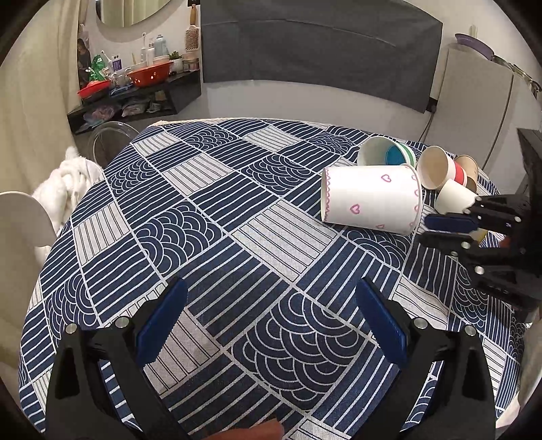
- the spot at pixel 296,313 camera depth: 14.1 cm
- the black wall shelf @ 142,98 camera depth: 61.5 cm
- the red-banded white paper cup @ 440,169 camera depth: 23.6 cm
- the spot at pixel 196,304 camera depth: 14.0 cm
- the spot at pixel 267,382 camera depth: 10.5 cm
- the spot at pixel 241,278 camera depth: 15.9 cm
